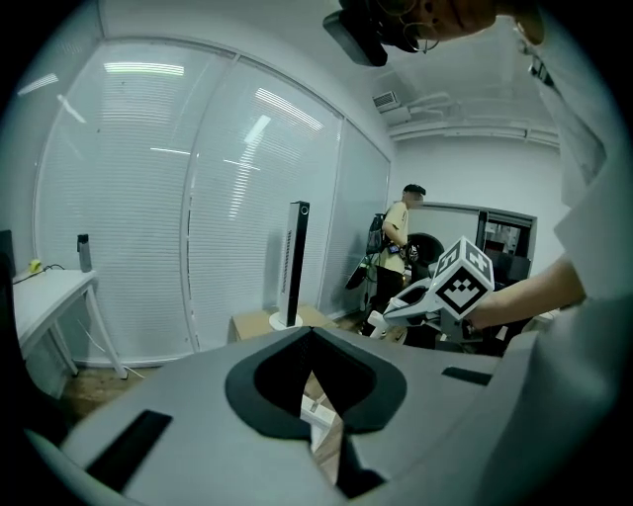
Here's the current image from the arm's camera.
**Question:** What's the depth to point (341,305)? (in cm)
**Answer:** I'd estimate 194 centimeters.

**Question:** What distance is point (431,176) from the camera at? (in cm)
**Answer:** It's 183 centimeters away.

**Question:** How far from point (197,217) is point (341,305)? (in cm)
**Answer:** 186 centimeters

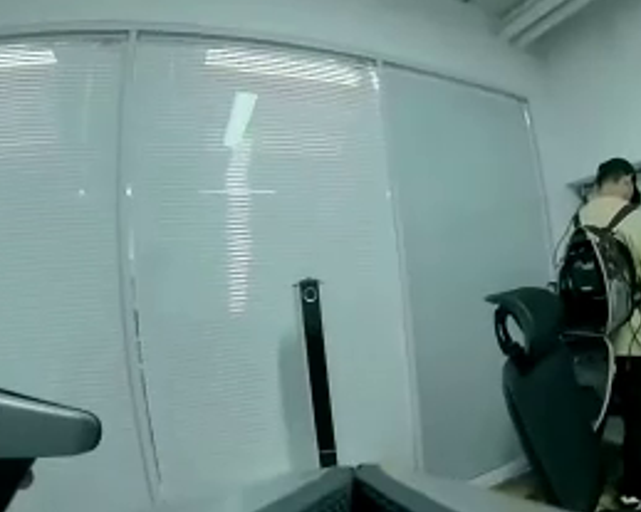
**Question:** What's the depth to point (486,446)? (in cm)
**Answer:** I'd estimate 183 centimeters.

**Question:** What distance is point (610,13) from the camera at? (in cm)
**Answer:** It's 185 centimeters away.

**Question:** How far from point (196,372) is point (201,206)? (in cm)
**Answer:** 65 centimeters

